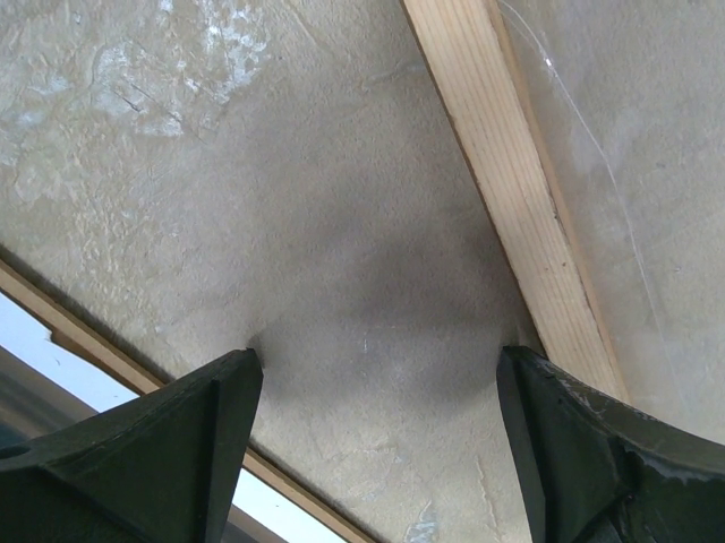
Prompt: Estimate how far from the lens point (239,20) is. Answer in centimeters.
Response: Roughly 11.8 centimeters.

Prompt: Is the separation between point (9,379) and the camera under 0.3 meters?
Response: Yes.

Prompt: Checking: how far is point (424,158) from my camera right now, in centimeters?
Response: Roughly 12.6 centimeters.

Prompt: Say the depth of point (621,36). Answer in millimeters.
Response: Roughly 110 millimeters.

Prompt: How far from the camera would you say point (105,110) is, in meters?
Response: Roughly 0.129 meters.

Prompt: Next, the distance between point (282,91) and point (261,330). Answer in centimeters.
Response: Roughly 7.0 centimeters.

